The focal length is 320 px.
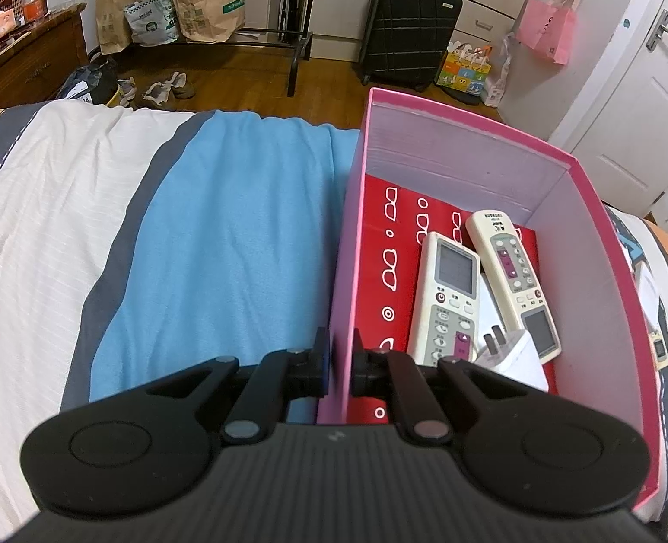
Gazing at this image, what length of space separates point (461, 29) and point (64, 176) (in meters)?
1.694

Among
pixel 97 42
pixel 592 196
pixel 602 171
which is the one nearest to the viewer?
pixel 592 196

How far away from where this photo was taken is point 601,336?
0.181 meters

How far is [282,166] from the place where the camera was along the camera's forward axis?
0.304 m

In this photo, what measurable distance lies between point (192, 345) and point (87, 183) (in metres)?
0.220

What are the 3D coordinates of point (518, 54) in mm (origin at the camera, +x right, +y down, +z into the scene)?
(927, -1073, 1138)

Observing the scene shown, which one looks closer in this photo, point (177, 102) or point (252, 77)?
point (177, 102)

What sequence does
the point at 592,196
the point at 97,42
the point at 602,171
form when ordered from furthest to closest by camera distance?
the point at 602,171
the point at 97,42
the point at 592,196

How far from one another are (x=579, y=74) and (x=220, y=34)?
1.421m

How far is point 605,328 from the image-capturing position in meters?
0.177

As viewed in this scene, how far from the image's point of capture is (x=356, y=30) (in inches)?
46.84

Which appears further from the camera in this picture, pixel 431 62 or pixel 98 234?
pixel 431 62

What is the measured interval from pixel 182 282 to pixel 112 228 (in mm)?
98

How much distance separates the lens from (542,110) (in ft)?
3.466

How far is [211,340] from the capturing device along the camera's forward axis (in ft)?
0.694

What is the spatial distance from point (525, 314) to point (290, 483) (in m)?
0.245

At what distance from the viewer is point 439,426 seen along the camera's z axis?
0.060m

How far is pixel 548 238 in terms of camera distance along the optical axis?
0.876 feet

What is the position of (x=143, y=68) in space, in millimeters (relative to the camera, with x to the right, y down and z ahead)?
(-900, -945, 1095)

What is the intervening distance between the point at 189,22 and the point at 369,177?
3.962 ft

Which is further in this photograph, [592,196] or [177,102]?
[177,102]

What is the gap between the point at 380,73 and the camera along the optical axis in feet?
4.014

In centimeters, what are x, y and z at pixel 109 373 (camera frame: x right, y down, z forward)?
(-15.9, 7.4, 18.1)
